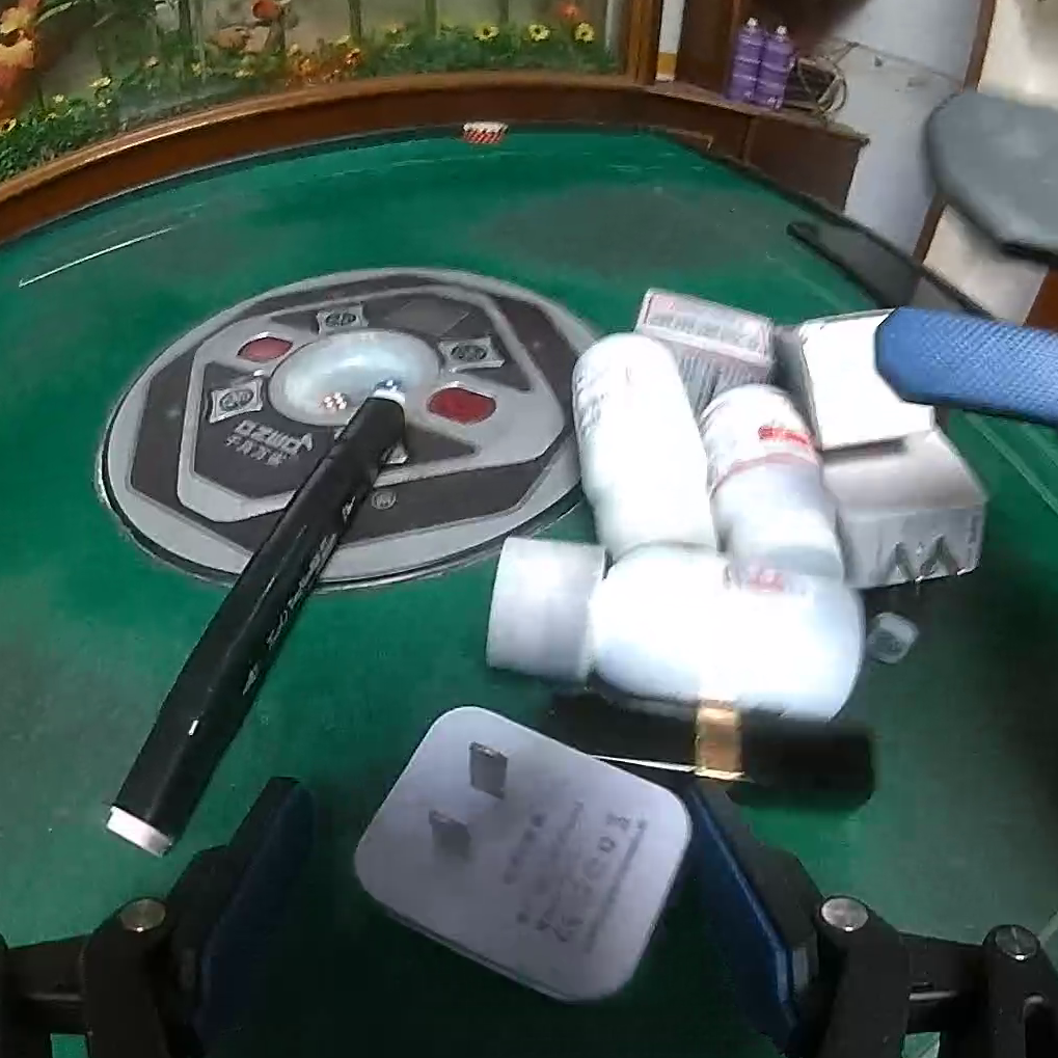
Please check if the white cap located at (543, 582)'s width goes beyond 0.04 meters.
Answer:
No.
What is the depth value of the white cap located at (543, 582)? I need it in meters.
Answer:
0.129 meters.
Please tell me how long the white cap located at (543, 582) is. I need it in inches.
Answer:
1.1 inches.
